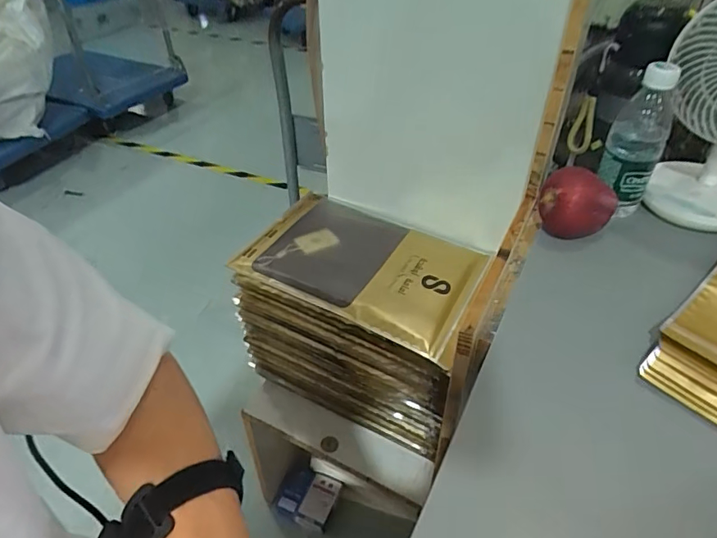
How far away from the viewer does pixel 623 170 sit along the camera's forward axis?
1.825ft

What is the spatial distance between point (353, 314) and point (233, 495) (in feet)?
1.223

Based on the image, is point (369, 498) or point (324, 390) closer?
point (324, 390)

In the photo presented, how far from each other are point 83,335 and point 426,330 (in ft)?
1.487

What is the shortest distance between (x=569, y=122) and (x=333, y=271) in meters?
0.396

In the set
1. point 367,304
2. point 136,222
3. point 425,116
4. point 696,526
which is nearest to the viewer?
point 696,526

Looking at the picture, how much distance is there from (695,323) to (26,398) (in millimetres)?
532

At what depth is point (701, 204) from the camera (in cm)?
58.4

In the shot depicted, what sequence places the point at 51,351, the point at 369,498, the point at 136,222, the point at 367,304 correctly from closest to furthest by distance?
the point at 51,351
the point at 367,304
the point at 369,498
the point at 136,222

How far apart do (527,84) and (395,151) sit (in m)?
0.317

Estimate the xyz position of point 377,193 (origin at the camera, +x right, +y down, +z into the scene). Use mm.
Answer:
(45, -175, 1146)

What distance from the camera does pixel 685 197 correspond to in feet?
1.938

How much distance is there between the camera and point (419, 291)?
69.9 cm

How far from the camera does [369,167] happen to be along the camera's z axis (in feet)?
3.401

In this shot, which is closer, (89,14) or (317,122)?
(317,122)

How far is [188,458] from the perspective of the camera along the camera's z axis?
31.4cm

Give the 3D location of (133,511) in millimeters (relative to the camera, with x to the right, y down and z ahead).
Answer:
(-136, 147, 298)

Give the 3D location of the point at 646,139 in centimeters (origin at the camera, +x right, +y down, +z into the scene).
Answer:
(32.9, -14.8, 55.3)

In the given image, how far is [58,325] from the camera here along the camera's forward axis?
0.262 m

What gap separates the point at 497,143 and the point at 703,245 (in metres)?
0.470

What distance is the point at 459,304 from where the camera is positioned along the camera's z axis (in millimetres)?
680

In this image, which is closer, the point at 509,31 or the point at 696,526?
the point at 696,526

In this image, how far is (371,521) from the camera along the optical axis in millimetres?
976
